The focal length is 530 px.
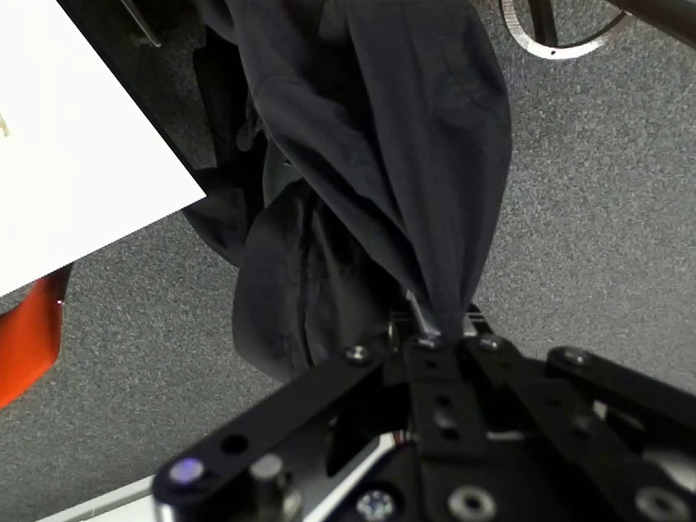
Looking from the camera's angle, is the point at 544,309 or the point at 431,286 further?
the point at 544,309

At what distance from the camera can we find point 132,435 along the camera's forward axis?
7.872ft

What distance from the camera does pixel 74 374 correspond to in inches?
82.02

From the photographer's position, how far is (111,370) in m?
2.095

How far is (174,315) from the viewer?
6.426 feet

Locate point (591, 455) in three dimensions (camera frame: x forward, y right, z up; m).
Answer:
(0.086, 0.040, -0.032)

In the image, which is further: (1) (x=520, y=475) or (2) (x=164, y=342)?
(2) (x=164, y=342)

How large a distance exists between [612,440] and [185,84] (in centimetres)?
156.1

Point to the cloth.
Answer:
(431, 159)

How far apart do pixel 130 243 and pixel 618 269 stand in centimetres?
187.3

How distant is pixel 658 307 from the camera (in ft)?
7.763

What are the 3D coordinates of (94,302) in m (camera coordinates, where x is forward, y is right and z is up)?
(1.870, -0.908, -0.150)

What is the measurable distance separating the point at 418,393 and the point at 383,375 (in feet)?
0.066

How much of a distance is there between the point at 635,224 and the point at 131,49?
1.820m

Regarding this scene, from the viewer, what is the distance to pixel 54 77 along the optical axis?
64.0cm

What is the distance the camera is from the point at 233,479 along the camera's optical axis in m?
0.084

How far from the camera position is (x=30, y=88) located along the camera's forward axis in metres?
0.645

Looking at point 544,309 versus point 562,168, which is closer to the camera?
point 562,168
